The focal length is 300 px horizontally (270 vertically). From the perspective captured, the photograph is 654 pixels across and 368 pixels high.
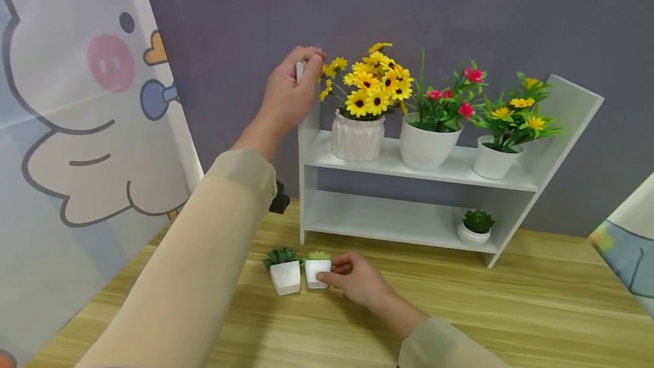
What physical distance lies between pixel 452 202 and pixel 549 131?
0.28 m

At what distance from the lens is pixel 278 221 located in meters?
0.71

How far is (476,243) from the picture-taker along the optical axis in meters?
0.57

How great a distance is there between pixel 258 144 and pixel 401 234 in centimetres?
38.3

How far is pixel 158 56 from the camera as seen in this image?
0.57m

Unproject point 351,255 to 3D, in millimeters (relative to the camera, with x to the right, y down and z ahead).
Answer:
(44, 144, 536)

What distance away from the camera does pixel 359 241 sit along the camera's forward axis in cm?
65.6

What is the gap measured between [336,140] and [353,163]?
5.4 centimetres

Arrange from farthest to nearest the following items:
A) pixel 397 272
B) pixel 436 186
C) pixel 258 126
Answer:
pixel 436 186
pixel 397 272
pixel 258 126

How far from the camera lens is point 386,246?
0.64m

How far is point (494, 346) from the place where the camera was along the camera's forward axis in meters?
0.45

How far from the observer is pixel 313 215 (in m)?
0.68

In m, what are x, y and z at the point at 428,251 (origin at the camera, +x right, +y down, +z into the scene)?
(0.220, 0.164, 0.630)

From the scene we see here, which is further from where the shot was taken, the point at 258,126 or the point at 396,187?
the point at 396,187

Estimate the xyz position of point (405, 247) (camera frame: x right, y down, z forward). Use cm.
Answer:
(17.1, 15.5, 63.7)

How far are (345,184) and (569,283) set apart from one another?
52.4 cm

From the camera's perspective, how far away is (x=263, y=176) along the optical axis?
0.37 metres

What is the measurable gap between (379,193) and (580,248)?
0.51 metres

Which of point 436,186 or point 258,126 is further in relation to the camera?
point 436,186

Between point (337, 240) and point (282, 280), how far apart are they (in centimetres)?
17.8

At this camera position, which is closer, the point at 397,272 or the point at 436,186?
the point at 397,272

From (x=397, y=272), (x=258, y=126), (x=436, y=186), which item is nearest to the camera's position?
(x=258, y=126)

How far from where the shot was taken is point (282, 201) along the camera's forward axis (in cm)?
42.8
